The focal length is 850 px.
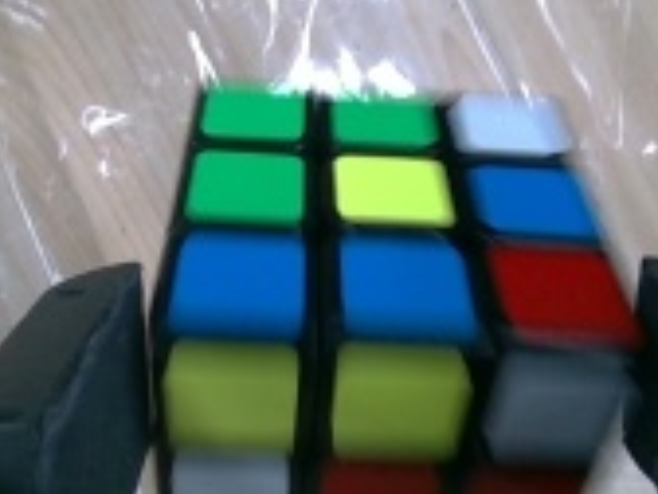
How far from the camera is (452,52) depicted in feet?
1.010

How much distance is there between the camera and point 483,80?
307mm

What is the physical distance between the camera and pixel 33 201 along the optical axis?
10.47 inches

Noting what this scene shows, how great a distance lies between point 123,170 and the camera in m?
0.274

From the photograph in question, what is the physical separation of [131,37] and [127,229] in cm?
6.6

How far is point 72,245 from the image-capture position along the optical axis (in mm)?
265

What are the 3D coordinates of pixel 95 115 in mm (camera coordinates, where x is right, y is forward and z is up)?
(-76, 277, 42)

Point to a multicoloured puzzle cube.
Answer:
(381, 350)

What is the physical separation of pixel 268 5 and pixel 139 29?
4.5 centimetres

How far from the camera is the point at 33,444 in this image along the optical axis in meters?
0.064

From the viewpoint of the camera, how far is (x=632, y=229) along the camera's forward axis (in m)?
0.305

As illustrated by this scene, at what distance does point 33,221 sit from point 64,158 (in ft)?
0.074

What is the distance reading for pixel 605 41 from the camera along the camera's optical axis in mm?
322

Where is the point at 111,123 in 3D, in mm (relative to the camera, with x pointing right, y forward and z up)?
(-71, 277, 40)
